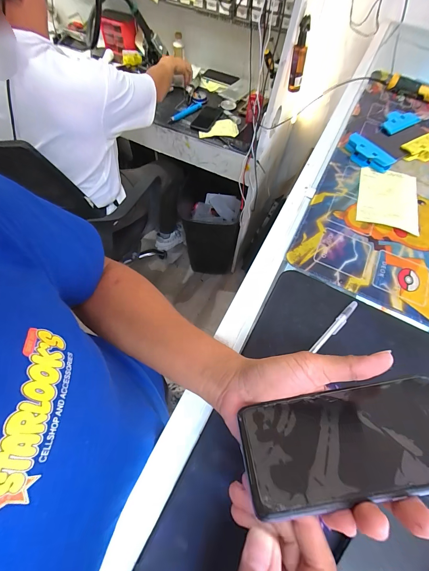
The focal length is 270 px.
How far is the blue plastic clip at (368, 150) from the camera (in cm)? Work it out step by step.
Opposite edges: (347, 140), (389, 169)
Actual span: about 9.9 cm
Span in the image = sqrt((389 - 347)^2 + (169 - 140)^2) = 51 px
Depth = focal length * actual span / span in the image = 270 * 9.9 / 51 = 52.4 cm
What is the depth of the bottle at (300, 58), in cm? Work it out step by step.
Opposite edges: (306, 14), (292, 92)
Actual span: about 22.7 cm
Span in the image = sqrt((306 - 292)^2 + (92 - 14)^2) = 79 px
Depth = focal length * actual span / span in the image = 270 * 22.7 / 79 = 77.6 cm
